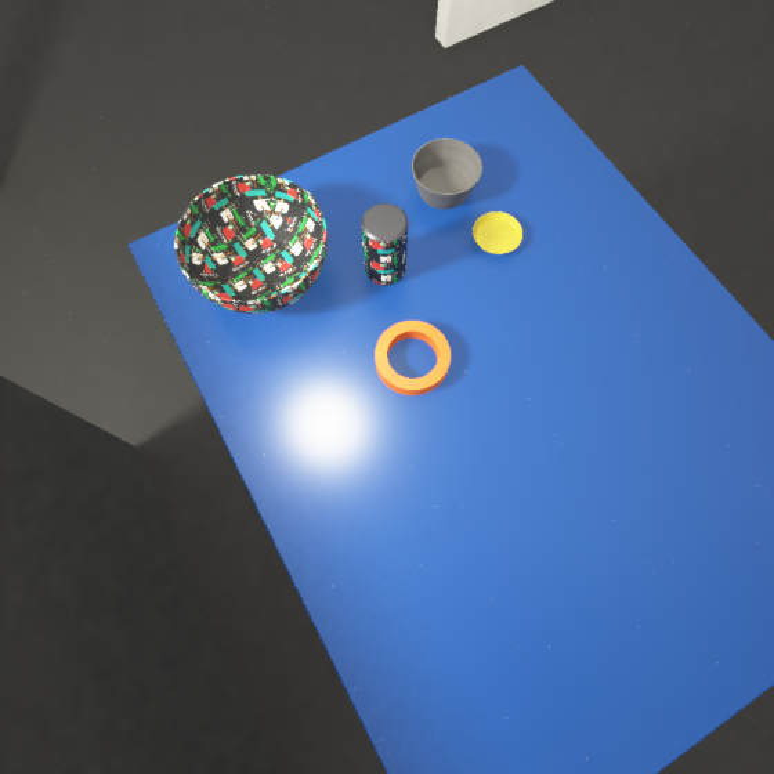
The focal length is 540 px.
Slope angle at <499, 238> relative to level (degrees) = 0
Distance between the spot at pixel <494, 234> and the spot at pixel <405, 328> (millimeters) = 234
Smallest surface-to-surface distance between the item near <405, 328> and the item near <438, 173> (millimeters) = 215
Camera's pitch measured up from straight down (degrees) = 20
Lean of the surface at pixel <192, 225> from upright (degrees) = 9
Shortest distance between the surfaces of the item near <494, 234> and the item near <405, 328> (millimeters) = 165
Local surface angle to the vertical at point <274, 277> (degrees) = 90
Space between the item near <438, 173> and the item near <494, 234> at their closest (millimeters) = 41
